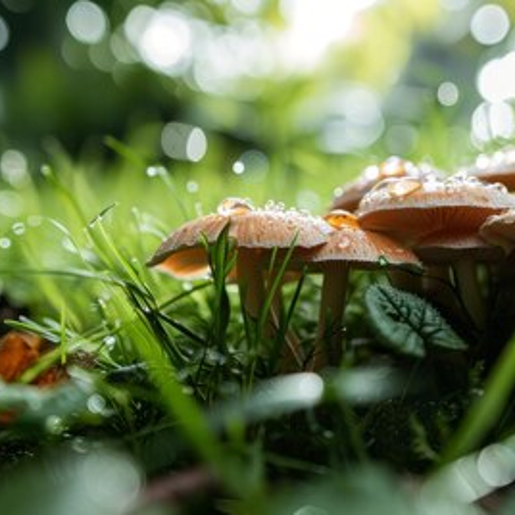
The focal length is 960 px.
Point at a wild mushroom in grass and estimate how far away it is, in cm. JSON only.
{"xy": [246, 243], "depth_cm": 26.8}
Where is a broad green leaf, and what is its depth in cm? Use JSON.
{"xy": [408, 321], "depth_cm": 25.9}
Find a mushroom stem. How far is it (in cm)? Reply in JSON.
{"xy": [331, 318], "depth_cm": 29.2}
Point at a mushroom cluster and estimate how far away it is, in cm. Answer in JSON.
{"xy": [454, 241], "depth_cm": 28.3}
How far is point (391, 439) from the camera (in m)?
0.251
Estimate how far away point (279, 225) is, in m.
0.272
